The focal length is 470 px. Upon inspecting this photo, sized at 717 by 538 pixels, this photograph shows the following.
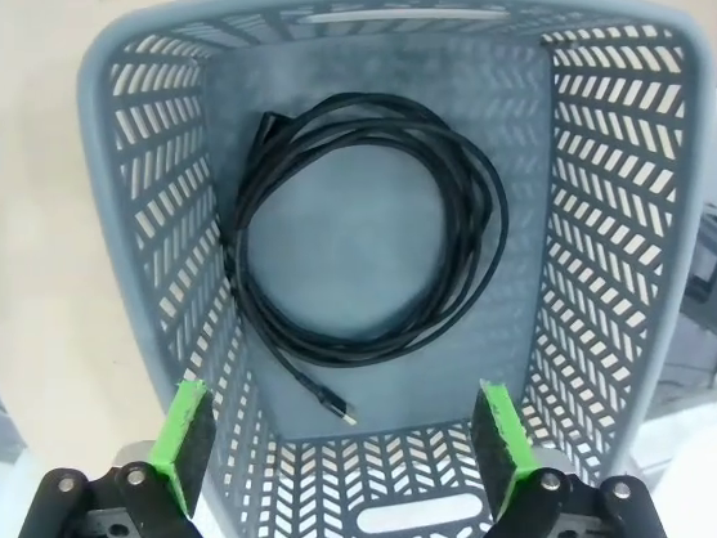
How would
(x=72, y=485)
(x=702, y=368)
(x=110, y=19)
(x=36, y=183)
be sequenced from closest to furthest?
(x=72, y=485) → (x=110, y=19) → (x=36, y=183) → (x=702, y=368)

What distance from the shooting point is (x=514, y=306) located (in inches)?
12.26

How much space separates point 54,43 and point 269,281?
0.20 meters

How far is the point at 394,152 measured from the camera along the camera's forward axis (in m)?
0.26

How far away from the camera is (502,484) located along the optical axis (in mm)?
96

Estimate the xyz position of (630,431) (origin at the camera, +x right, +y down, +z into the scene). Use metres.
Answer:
(0.145, 0.088, 0.211)

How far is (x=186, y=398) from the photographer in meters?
0.12

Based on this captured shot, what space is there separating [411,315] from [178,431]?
21.5 centimetres

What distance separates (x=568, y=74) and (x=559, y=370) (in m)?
0.19

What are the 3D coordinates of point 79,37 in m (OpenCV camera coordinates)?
(-0.163, -0.132, 0.213)

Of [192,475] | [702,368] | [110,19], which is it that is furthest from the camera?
[702,368]

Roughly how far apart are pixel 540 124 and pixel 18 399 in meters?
0.45

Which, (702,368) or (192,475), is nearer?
(192,475)

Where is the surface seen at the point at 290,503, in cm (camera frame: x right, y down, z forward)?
(-4.8, 16.2, 29.4)

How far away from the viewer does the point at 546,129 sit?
258 mm

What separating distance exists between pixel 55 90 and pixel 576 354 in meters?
0.35

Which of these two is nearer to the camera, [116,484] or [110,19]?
[116,484]

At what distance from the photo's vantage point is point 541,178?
0.27 metres

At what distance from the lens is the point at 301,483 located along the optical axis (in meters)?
0.31

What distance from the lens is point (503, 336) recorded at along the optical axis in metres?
0.32

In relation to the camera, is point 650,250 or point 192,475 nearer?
point 192,475

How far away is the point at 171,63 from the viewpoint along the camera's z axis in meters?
0.18

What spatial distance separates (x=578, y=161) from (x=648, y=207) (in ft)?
0.20
